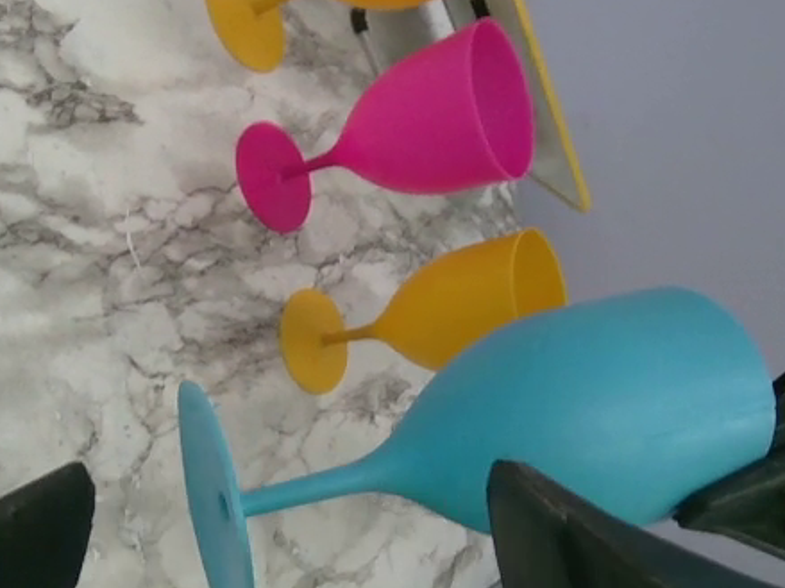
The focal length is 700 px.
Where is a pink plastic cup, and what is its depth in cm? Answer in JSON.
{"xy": [444, 126], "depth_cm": 35.7}
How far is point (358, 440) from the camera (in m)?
0.531
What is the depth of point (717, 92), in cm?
73.4
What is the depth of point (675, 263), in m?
0.773
